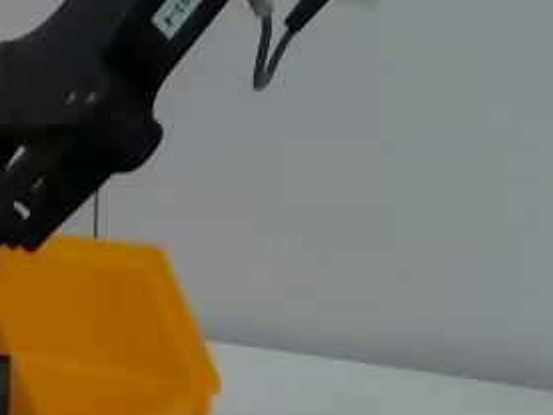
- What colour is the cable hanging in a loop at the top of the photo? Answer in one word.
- Grey
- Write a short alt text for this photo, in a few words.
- Black robot parts above an orange bin
- does the plain wall at (514, 40) exceed 100 cm in distance from the camera
Reply YES or NO.
- NO
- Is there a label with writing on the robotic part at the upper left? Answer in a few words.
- Yes, there is a label.
